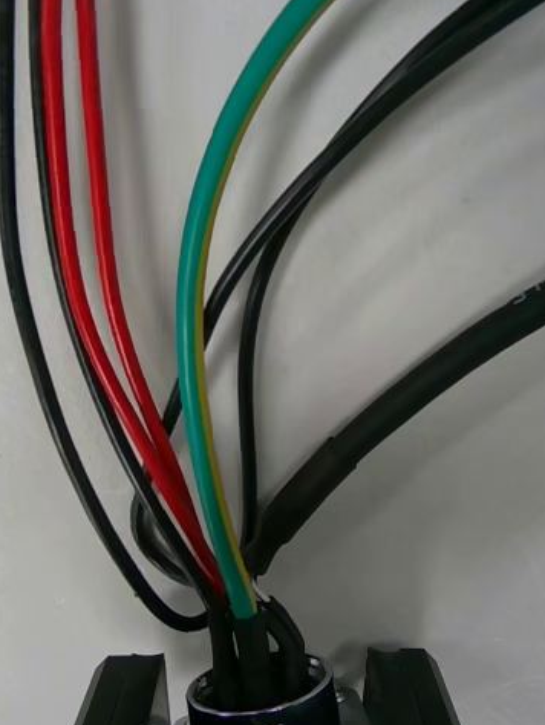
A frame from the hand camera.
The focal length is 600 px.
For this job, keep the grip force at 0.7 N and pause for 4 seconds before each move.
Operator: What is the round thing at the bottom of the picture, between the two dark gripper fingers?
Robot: A round metal connector shell
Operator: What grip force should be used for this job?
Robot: 0.7 N
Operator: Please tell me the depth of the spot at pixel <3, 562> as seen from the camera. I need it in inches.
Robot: 4 inches
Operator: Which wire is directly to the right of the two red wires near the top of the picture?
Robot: The green wire with a yellow stripe is to the right of the red wires.
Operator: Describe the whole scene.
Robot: Several insulated wires and a thicker black cable fan out across a plain pale grey surface. They come together at a round metal-rimmed part at the bottom edge, with a dark gripper finger on either side of it.
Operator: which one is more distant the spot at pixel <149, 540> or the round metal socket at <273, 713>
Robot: The spot at pixel <149, 540>
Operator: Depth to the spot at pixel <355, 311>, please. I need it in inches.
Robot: 3 inches
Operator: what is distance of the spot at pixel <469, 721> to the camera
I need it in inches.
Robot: 4 inches
